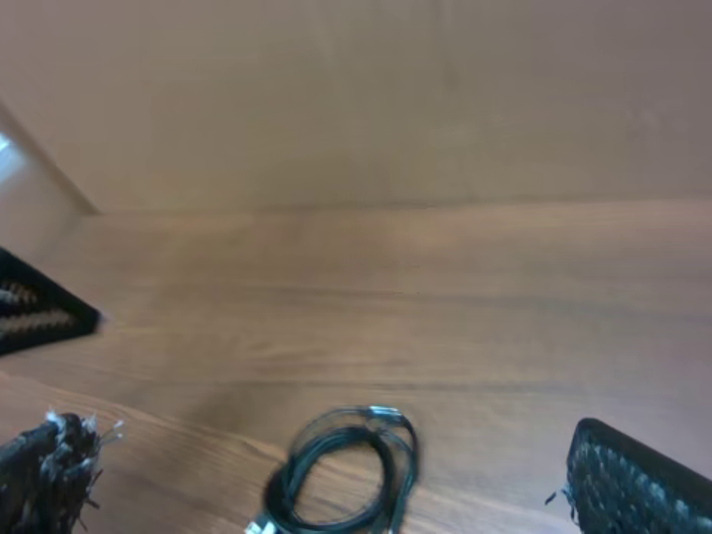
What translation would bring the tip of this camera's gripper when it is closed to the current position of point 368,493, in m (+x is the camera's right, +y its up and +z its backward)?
(0.015, -0.176, -0.353)

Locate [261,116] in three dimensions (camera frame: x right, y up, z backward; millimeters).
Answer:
(-134, 213, -675)

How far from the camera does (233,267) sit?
0.74 m

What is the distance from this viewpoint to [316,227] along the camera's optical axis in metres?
0.74

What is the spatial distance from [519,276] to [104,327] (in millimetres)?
626

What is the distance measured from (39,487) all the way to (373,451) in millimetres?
431

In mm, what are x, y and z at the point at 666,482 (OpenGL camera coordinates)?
(44, -31, -70)

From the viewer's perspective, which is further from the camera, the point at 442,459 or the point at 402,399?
the point at 402,399

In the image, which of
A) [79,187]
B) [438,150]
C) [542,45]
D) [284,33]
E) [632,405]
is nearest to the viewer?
[632,405]

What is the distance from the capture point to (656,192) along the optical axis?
568 millimetres

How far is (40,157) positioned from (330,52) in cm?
75.0

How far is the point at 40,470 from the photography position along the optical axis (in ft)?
0.24

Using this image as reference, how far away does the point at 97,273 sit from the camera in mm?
867

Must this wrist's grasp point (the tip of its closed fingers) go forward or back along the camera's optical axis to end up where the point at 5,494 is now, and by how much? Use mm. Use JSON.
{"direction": "back", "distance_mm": 28}

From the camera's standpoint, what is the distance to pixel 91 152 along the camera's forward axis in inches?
34.69

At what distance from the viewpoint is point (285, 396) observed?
1.808ft

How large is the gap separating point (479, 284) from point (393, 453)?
0.718ft

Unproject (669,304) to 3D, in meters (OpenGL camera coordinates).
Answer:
(0.305, -0.037, -0.478)

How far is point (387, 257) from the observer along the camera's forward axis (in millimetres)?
650

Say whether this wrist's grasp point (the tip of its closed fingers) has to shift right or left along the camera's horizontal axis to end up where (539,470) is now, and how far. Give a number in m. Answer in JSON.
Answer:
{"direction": "right", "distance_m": 0.160}

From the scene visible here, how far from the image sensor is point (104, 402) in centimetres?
64.0

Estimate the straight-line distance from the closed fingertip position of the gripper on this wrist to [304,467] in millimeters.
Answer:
419

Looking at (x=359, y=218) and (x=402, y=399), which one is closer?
(x=402, y=399)

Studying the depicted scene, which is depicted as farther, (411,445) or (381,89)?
(381,89)

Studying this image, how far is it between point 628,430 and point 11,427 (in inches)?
30.56

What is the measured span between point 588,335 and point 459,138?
275mm

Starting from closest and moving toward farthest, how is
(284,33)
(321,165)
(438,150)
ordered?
(284,33)
(438,150)
(321,165)
